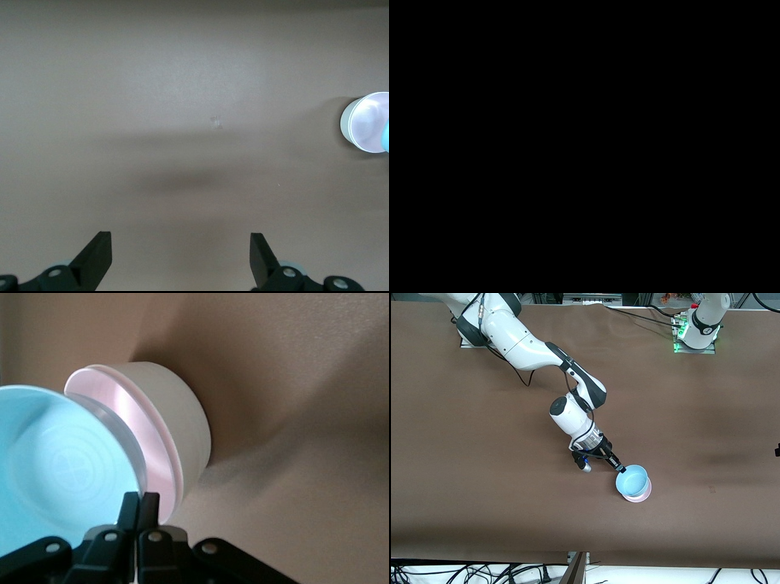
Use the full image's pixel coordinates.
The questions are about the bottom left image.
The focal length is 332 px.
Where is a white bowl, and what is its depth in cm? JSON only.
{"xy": [184, 415], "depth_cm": 20.7}
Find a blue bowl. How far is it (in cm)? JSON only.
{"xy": [26, 472], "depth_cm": 20.0}
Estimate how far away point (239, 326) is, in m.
0.19
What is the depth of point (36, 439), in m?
0.20
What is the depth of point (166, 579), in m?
0.09
